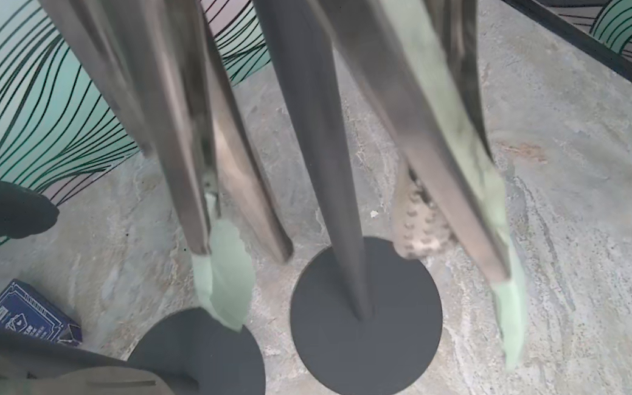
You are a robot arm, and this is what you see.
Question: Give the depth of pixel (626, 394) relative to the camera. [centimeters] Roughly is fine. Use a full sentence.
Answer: From the lens, pixel (626, 394) is about 31 cm away.

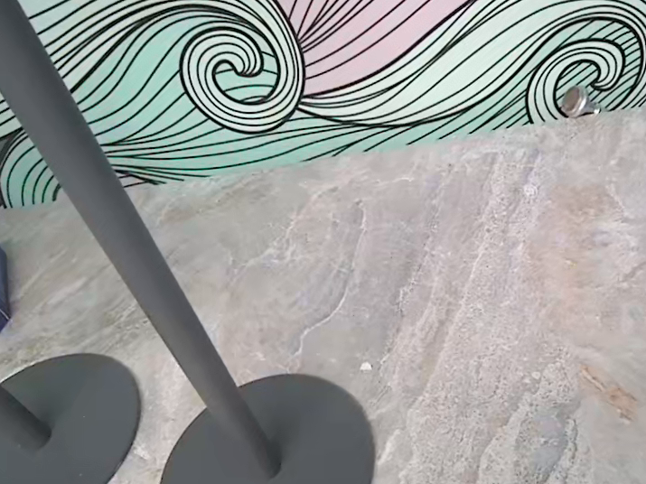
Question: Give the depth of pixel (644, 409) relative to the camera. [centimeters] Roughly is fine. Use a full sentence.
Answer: From the lens, pixel (644, 409) is about 37 cm away.

